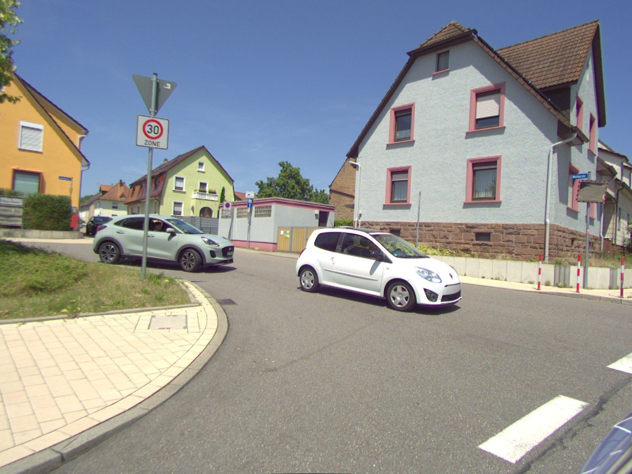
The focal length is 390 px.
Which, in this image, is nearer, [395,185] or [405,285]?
[405,285]

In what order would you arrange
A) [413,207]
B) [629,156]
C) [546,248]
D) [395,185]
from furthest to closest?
[629,156] → [395,185] → [413,207] → [546,248]

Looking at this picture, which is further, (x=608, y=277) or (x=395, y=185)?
(x=395, y=185)

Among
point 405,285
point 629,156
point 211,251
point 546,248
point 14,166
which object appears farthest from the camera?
point 629,156

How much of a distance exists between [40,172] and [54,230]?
555 cm

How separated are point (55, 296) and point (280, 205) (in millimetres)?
18921

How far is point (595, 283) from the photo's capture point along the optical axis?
12810 mm

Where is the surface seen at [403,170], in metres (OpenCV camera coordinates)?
(4.11, -3.00, 18.41)

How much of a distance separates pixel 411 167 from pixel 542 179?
5.45 m

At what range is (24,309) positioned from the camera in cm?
537

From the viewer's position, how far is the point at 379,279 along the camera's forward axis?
25.0ft

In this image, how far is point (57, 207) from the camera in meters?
19.5

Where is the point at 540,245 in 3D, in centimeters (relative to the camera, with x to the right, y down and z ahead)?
(798, 28, 1408)

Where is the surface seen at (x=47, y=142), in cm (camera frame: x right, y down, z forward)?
(-1601, -542, 2310)

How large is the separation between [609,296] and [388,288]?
7.14 meters

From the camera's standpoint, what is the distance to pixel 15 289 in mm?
6107

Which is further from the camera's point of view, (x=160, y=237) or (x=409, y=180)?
(x=409, y=180)

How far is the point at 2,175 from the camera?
862 inches

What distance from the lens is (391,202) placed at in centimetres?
1854

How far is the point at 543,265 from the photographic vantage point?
1196 centimetres

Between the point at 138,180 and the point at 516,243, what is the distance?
2048 inches

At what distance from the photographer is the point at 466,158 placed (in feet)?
53.0

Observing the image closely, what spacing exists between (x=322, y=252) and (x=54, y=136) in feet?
73.7
